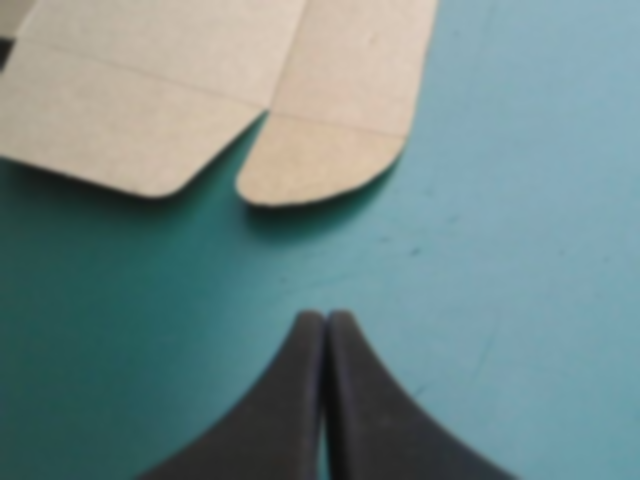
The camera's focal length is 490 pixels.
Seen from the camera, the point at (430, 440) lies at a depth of 7 cm.
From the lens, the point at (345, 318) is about 11 cm away.
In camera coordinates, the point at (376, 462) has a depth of 6 cm.
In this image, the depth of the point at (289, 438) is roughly 7 cm.
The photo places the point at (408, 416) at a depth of 8 cm.
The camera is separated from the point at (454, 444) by 7 cm.
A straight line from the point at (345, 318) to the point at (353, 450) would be 5 cm long.
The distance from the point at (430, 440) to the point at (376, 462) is 1 cm.
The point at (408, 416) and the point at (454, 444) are 1 cm apart.
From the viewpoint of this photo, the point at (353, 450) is 7 cm away.
